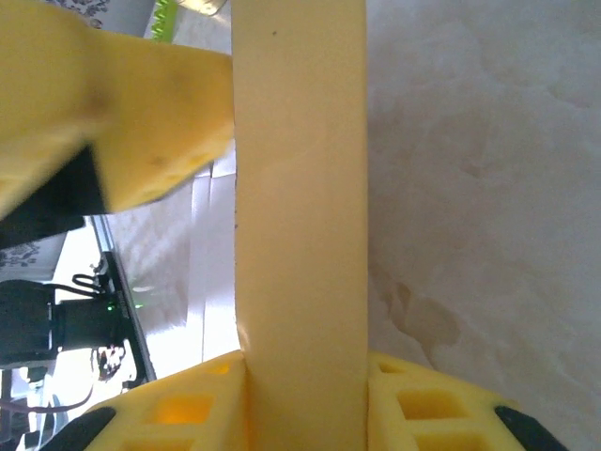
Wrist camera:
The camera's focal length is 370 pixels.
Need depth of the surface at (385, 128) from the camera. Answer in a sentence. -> The estimated depth of the surface at (385, 128) from the camera is 8.2 inches.
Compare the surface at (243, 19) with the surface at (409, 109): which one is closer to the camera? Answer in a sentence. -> Between the surface at (243, 19) and the surface at (409, 109), the one more in the foreground is the surface at (243, 19).
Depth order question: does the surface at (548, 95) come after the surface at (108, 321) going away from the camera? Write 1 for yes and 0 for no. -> 0
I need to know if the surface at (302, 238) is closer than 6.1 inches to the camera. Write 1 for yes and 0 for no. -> 1
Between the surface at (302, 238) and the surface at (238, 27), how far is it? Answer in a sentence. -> The distance from the surface at (238, 27) to the surface at (302, 238) is 1.9 inches.
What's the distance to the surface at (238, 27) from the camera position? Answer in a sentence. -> Measured from the camera, the surface at (238, 27) is 3.1 inches away.
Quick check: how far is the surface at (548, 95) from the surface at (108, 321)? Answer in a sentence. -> The segment joining the surface at (548, 95) and the surface at (108, 321) has a length of 18.8 inches.
